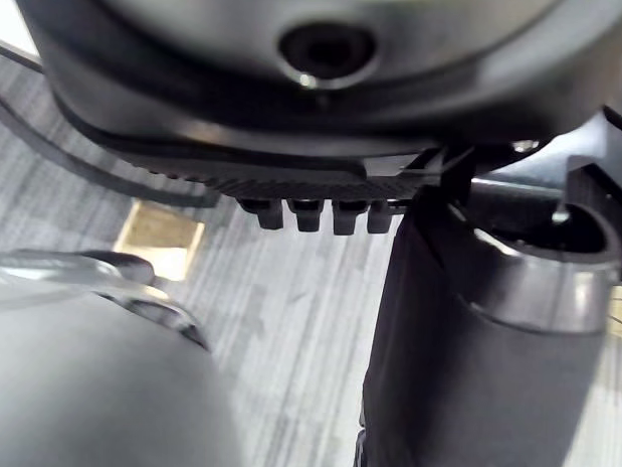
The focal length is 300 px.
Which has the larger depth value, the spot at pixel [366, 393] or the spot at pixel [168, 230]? spot at pixel [168, 230]
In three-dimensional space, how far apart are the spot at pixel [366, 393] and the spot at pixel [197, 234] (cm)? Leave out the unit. 54.0
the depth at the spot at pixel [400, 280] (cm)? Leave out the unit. 6.5
